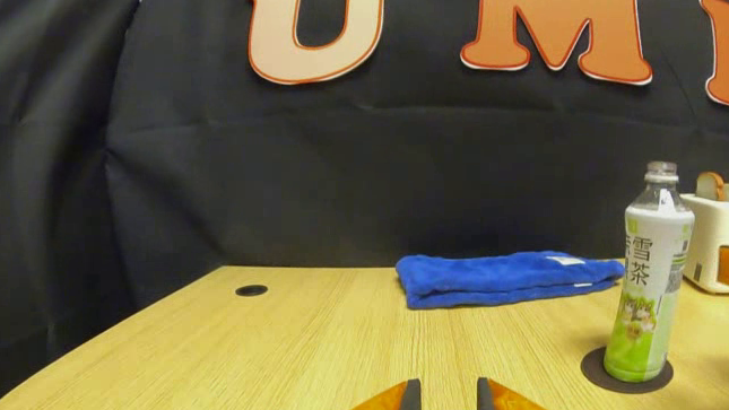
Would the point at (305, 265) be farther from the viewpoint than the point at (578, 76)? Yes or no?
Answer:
yes
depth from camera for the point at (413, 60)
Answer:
around 59.2cm
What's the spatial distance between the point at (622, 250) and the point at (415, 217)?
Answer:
around 42.1cm
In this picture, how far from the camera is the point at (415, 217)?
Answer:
around 64.6cm
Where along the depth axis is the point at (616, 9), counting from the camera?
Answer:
around 47.3cm
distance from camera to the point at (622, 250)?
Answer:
around 57.2cm
